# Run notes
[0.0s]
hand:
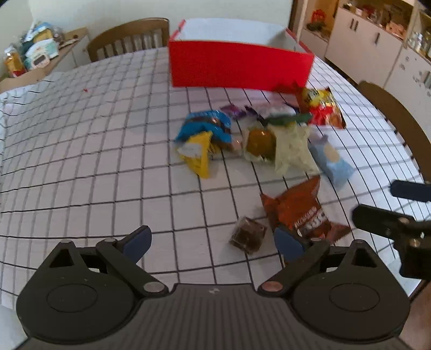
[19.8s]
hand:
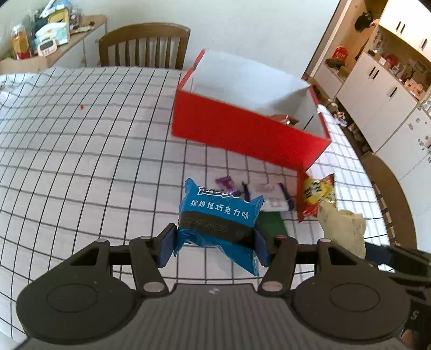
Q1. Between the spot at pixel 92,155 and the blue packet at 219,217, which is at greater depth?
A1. spot at pixel 92,155

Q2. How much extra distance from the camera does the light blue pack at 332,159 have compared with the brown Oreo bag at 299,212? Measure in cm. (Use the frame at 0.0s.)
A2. 7.9

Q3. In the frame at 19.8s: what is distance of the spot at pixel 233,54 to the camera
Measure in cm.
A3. 103.1

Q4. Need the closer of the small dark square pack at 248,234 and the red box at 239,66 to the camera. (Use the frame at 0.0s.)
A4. small dark square pack

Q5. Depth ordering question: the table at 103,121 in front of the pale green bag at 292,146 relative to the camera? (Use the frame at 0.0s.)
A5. No

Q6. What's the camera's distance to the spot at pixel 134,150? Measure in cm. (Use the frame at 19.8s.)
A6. 33.2

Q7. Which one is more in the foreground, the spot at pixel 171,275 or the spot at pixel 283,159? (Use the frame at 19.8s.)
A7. spot at pixel 171,275

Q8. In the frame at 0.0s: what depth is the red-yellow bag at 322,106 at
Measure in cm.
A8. 28.4

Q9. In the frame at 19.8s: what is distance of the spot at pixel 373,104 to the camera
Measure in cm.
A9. 154.9

